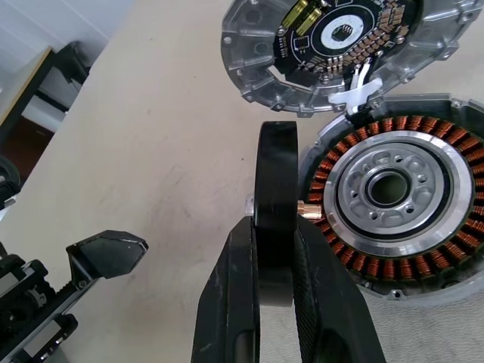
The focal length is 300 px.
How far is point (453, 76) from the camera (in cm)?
15.1
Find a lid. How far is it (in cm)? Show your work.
Location: (305, 57)
Opposite edges: (222, 58), (448, 58)
Span in the image = 448 - 222 = 226 px
Physical span ≈ 8.8 cm
Depth = focal length · physical span / span in the image = 300 · 8.8 / 226 = 11.7 cm
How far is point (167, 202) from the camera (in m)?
0.262
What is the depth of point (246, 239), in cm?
8.2
